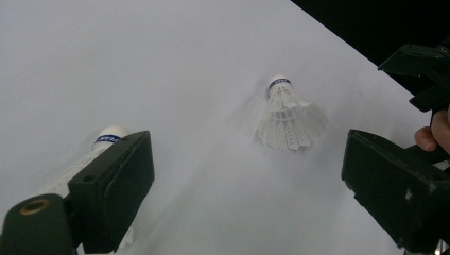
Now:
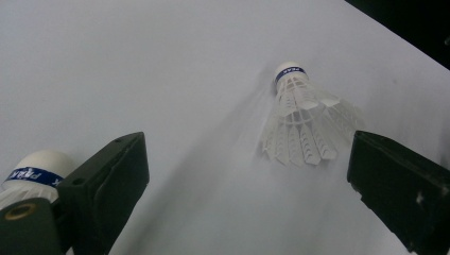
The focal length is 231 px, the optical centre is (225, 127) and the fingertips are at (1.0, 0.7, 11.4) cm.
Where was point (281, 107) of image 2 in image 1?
[272, 106]
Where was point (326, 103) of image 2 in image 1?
[304, 105]
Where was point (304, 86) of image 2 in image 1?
[289, 92]
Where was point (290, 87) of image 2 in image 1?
[279, 93]
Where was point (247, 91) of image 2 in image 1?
[247, 95]
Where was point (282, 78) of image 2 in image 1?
[274, 86]
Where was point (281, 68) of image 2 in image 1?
[274, 79]
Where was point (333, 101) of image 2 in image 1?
[308, 103]
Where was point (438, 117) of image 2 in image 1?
[391, 122]
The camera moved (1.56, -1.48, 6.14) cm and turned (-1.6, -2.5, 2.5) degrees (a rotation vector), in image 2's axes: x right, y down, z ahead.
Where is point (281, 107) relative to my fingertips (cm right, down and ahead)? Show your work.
Same point in image 1: (272, 106)
Lens distortion: small
Without the rotation = (272, 106) rotated by (1.6, 2.5, -2.5) degrees = (282, 97)
Shift in y = 97 − 107 = -10 px
Pixels from centre = 97 − 127 = -30 px
Depth = (focal length × move down − pixels from centre × move ahead) ÷ shift = (231 × (-1.48) − (-30) × 6.14) ÷ (-10) = (-341.88 − (-184.2)) ÷ (-10) = -157.68 ÷ (-10) = 15.8 cm
Right of the camera = (x − centre x) × depth ÷ focal length = (281 − 225) × 15.8 ÷ 231 = 3.8 cm
Down from the camera = (y − centre y) × depth ÷ focal length = (107 − 127) × 15.8 ÷ 231 = -1.4 cm
From the fingertips = (right, down, depth) − fingertips = (3.8, -1.4, 15.8) − (1.0, 0.7, 11.4) = (2.8, -2.1, 4.4) cm
Would closing now pinch that exact spot? no
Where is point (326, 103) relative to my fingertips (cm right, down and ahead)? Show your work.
Same point in image 1: (304, 105)
Lens distortion: small, but there's too little parallax to triangulate reliably
Depth ≈ 13.5 cm
Right of the camera = (x − centre x) × depth ÷ focal length = (326 − 225) × 13.5 ÷ 231 = 5.9 cm
Down from the camera = (y − centre y) × depth ÷ focal length = (103 − 127) × 13.5 ÷ 231 = -1.4 cm
From the fingertips = (right, down, depth) − fingertips = (5.9, -1.4, 13.5) − (1.0, 0.7, 11.4) = (4.9, -2.1, 2.1) cm
Would closing now pinch that exact spot? no
